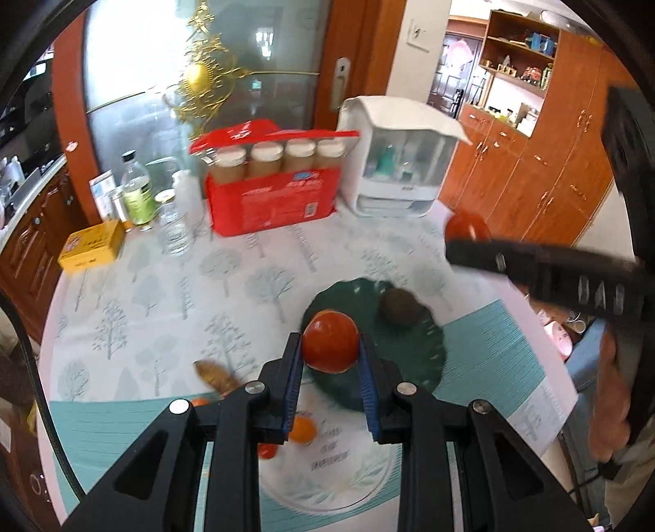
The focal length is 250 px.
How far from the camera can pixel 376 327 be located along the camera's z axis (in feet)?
1.348

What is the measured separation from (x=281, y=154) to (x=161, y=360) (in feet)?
1.353

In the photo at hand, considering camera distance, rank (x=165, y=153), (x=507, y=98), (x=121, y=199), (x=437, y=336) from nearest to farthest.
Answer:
1. (x=437, y=336)
2. (x=121, y=199)
3. (x=165, y=153)
4. (x=507, y=98)

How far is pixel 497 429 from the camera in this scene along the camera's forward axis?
0.168ft

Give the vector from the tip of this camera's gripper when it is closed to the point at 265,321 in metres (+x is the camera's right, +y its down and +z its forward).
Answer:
(-0.099, 0.038, 0.269)

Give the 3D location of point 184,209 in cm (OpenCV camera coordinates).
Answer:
(-31.3, -14.9, 47.7)

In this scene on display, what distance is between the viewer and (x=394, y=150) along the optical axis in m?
0.513

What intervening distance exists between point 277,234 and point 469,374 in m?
0.482

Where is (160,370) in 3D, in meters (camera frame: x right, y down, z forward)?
(-0.257, 0.145, 0.308)

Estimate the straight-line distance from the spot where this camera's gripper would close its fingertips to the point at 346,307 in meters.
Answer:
0.298

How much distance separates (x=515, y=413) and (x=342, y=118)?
0.748m

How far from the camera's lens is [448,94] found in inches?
83.12

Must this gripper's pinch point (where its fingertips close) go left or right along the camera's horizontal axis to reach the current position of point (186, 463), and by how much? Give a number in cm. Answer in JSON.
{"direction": "left", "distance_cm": 3.8}

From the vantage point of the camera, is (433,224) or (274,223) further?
(433,224)

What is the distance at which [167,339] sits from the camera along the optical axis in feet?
1.131

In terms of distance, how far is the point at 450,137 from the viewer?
485 millimetres

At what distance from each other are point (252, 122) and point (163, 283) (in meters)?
0.344

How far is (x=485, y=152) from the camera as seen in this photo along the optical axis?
1.564 meters

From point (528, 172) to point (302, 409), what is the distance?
2.002m

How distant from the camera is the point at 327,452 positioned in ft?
0.916

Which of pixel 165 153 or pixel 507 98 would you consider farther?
pixel 507 98

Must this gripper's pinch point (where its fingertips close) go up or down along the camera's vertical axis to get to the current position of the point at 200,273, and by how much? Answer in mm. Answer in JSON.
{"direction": "up", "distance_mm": 42}

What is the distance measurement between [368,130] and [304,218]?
246mm

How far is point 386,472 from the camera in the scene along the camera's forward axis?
0.864 ft

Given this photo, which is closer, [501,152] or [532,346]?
[532,346]

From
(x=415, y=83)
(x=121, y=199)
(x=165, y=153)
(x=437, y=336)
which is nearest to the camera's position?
(x=437, y=336)

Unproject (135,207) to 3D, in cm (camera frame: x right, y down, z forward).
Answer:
(-43.7, -16.1, 43.9)
